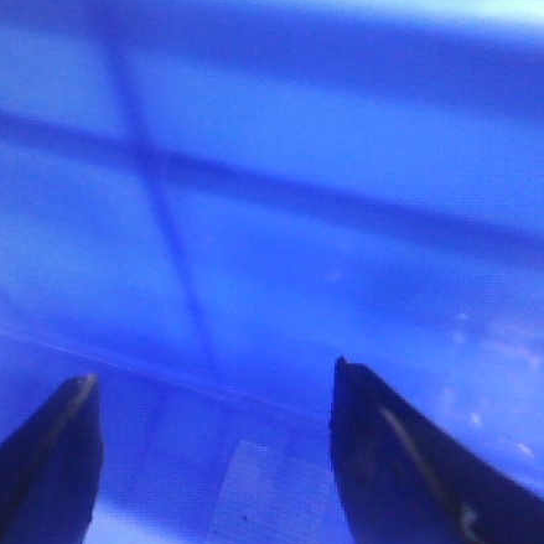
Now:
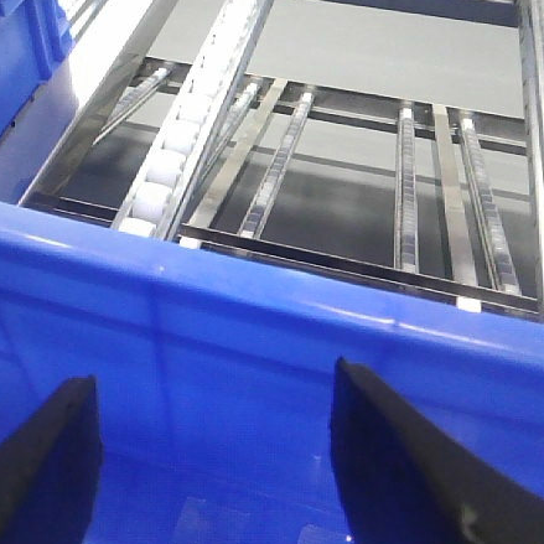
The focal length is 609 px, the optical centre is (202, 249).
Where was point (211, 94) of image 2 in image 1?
out of view
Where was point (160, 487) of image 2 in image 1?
[198, 424]
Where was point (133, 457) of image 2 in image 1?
[159, 379]
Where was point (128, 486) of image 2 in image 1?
[151, 421]
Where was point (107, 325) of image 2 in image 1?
[47, 144]
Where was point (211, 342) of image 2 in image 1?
[272, 173]
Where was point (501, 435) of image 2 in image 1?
out of view
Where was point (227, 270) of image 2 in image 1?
out of view
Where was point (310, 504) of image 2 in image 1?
hidden
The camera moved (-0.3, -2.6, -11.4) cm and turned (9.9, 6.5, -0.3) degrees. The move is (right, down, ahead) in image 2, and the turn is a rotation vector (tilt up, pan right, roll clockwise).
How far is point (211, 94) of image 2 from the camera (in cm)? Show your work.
In image 1: out of view, so can't triangulate
Depth ≈ 49.1 cm
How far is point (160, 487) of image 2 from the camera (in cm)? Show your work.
In image 1: (198, 424)
Lens distortion: small
Corrected for the turn = (198, 424) rotated by (-9.9, -6.5, 0.3) degrees = (124, 547)
Disparity in y = 547 − 487 = 60 px
Pixels from centre = 547 − 249 = 298 px
Depth = (focal length × move down − pixels from centre × move ahead) / disparity = (609 × (-2.6) − 298 × (-11.4)) / 60 = (-1583.4 − (-3397.2)) / 60 = 1813.8 / 60 = 30.2 cm
